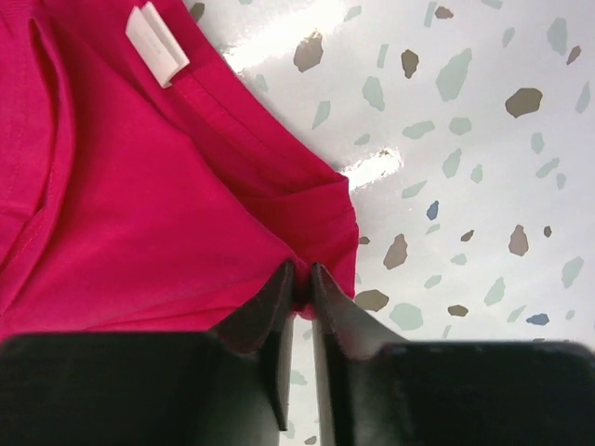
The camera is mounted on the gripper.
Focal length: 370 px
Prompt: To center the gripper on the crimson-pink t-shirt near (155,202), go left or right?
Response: left

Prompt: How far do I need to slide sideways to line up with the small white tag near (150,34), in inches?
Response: left 2.4 in

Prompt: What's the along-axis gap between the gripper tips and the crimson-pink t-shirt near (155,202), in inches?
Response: 1.8 in

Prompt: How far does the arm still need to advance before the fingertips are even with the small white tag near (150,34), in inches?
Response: 2.7 in

